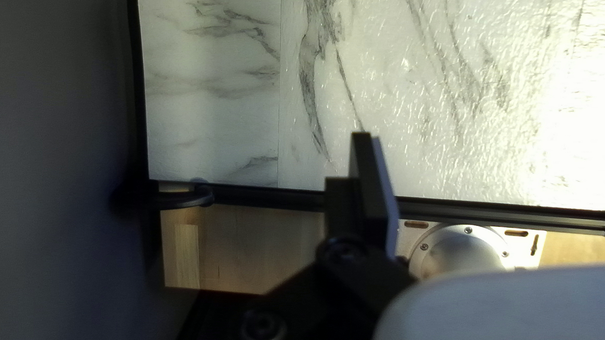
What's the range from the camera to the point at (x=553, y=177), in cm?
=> about 59.2 cm
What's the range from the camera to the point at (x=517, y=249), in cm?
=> about 63.0 cm
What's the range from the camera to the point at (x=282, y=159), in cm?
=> about 61.4 cm
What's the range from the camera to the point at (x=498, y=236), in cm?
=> about 62.1 cm
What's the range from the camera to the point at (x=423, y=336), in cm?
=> about 7.0 cm
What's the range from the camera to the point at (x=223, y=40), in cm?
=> about 56.7 cm
